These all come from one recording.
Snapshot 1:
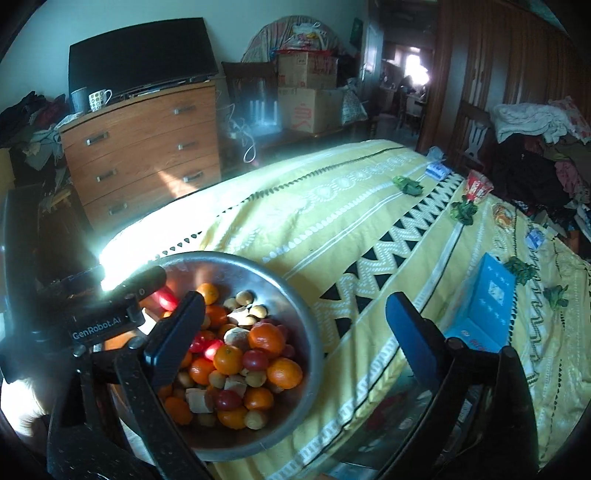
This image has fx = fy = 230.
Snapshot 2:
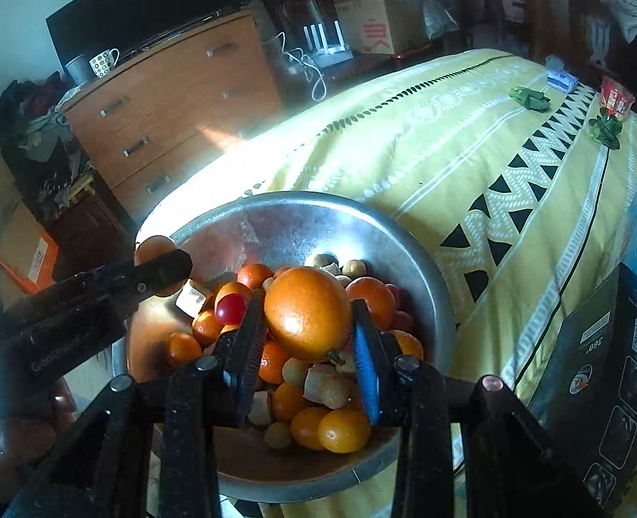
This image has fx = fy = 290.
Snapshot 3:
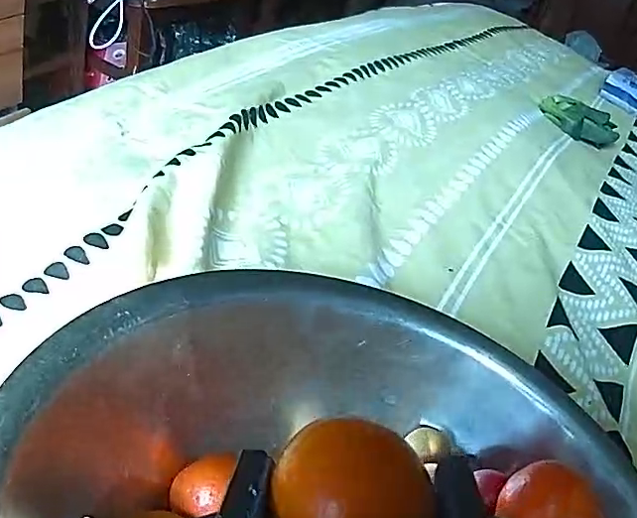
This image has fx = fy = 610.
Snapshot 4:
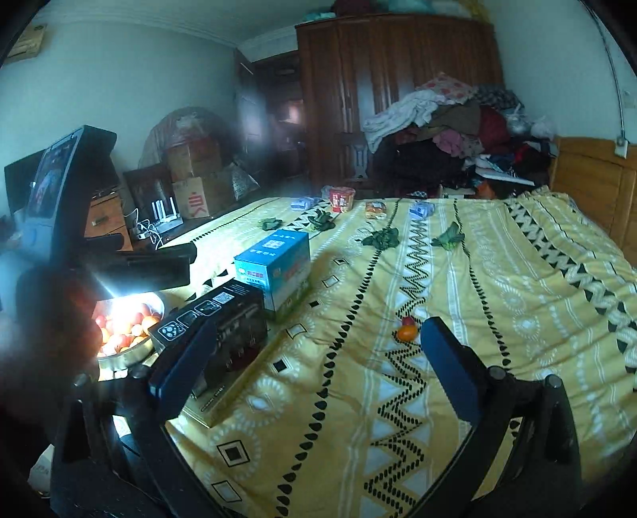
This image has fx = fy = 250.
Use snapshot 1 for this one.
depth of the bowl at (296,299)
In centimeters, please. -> 30.0
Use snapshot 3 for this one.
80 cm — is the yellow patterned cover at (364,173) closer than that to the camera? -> Yes.
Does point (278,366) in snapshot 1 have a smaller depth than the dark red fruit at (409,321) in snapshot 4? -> Yes.
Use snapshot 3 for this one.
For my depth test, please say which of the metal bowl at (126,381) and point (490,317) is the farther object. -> point (490,317)
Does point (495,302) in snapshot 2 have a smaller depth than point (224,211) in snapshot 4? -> Yes.
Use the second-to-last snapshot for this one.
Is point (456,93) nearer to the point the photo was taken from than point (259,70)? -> No.
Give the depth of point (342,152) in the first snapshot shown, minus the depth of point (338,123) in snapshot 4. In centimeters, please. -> -108.9
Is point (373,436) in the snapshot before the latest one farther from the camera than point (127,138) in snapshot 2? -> No.
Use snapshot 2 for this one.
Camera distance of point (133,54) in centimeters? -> 65.5
